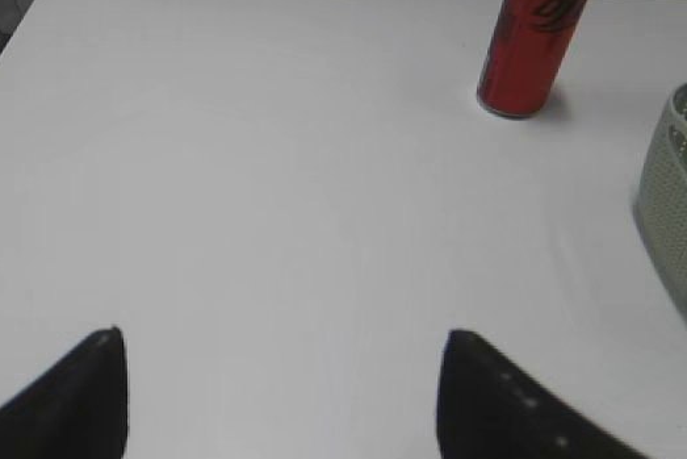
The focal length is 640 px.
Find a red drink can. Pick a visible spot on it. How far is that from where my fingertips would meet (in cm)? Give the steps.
Where the fingertips would meet: at (282, 382), depth ~ 12.0 cm
Red drink can: at (537, 19), depth ~ 47.1 cm
Ahead = object depth - fingertip depth = 47.1 - 12.0 = 35.1 cm
Right of the fingertips ~ 19.2 cm
Down from the fingertips ~ -16.9 cm
Straight-line distance = sqrt(ahead**2 + right**2 + down**2) = sqrt(35.1**2 + 19.2**2 + (-16.9)**2) = 43.4 cm
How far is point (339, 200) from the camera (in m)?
0.477
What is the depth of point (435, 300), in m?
0.418
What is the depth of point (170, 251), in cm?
44.5
